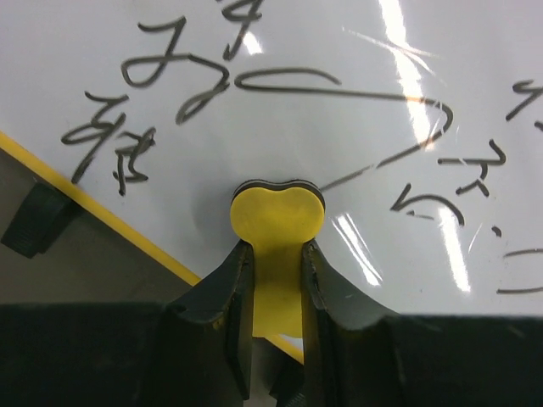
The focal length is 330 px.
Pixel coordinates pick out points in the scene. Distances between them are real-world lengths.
[request] Quick check: how far is the point at 366,69 from the point at 251,79? Reply in plain English.
[reply] It's about 1.8 inches.
[request] The point at 369,153 is how far from the camera? Reply in plain English.
[reply] It's about 5.6 inches away.
[request] Which is the far one, the point at 251,79 or the point at 434,231? Reply in plain English.
[reply] the point at 434,231
